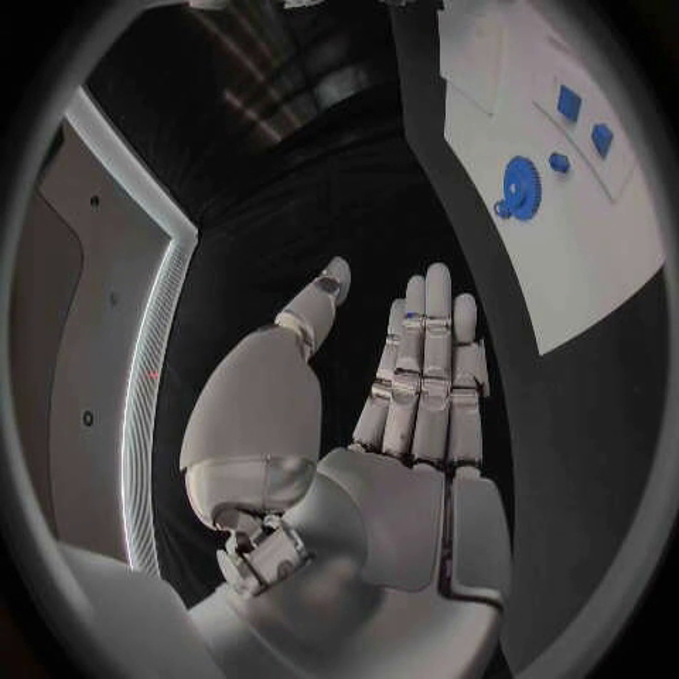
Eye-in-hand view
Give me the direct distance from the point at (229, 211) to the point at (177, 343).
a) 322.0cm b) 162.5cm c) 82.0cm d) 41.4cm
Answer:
c)
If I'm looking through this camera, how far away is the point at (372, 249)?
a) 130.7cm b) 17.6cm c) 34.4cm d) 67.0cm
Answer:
d)
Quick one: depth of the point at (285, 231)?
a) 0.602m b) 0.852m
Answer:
b)
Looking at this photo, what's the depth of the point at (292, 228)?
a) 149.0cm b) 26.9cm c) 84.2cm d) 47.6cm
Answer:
c)
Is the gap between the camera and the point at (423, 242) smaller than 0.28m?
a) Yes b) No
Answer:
b)
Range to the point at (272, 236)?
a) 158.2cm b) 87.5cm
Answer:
b)
